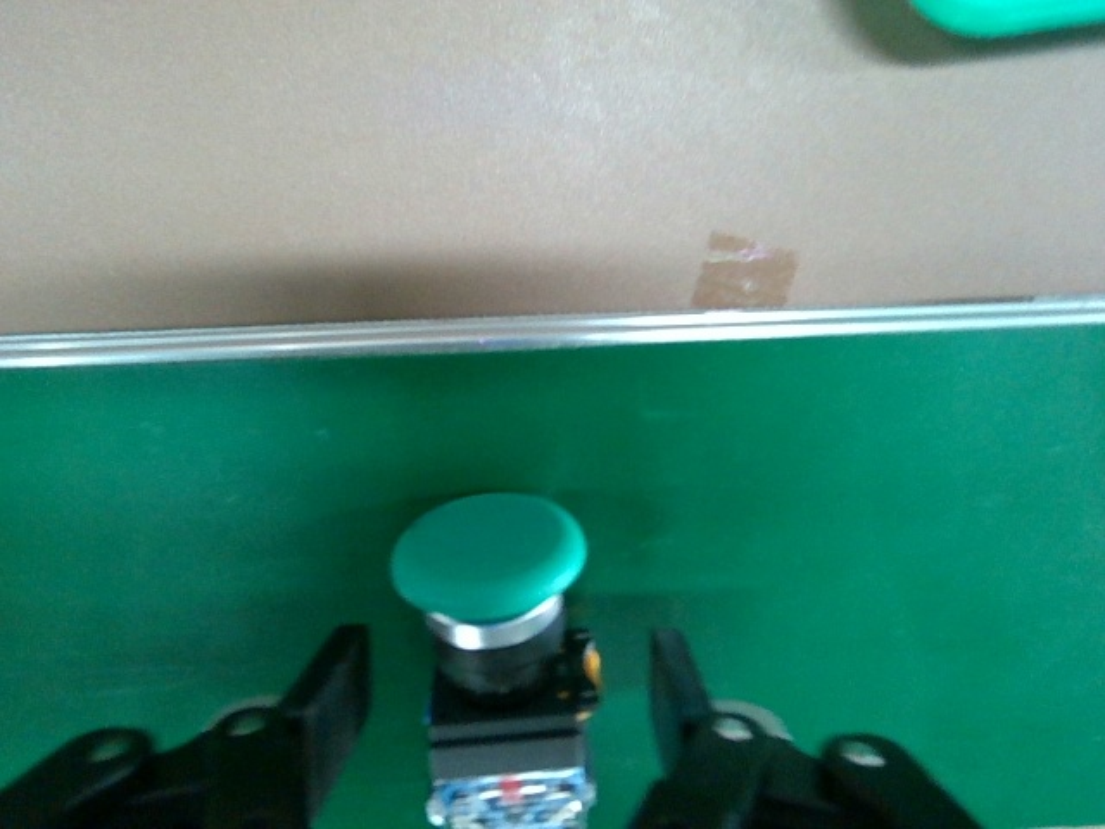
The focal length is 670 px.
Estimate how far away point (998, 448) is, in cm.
15.5
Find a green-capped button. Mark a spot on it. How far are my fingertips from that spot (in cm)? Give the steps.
Where the fingertips would meet: pixel (512, 660), depth ≈ 16.4 cm
Green-capped button: pixel (480, 560), depth ≈ 13.9 cm
Forward = object depth - fingertip depth = 13.9 - 16.4 = -2.5 cm
Right of the fingertips ≈ -0.5 cm
Down from the fingertips ≈ -3.0 cm
Straight-line distance = √(forward² + right² + down²) = √((-2.5)² + (-0.5)² + (-3.0)²) = 3.9 cm
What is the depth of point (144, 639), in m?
0.162
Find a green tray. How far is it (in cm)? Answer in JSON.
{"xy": [860, 517], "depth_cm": 16.0}
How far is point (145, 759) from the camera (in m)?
0.104
